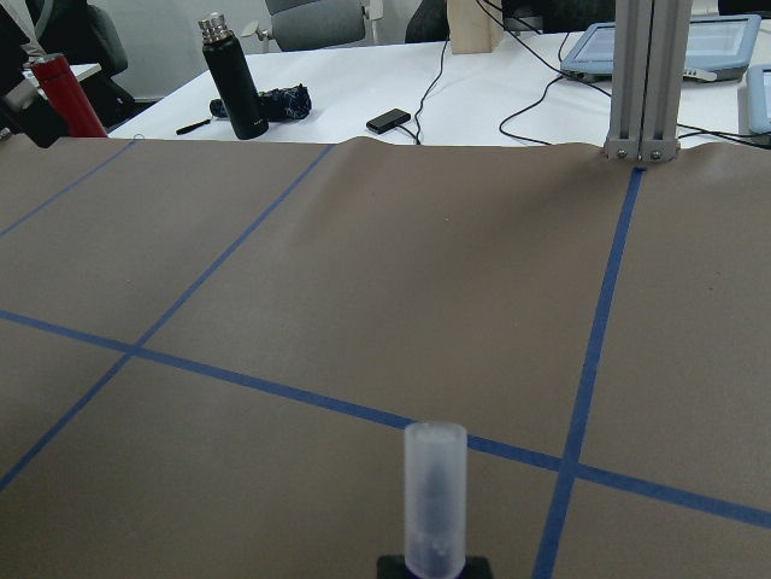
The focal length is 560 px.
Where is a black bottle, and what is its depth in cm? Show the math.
Location: (223, 53)
Endpoints: (214, 83), (247, 70)
Apparent size = √((247 − 214)² + (83 − 70)²) = 35 px
True size ≈ 6.7 cm
Depth = focal length × true size ÷ apparent size = 560 × 6.7 ÷ 35 = 107.2 cm
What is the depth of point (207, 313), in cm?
54.9
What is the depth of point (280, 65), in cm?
146.5
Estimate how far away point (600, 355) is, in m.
0.411
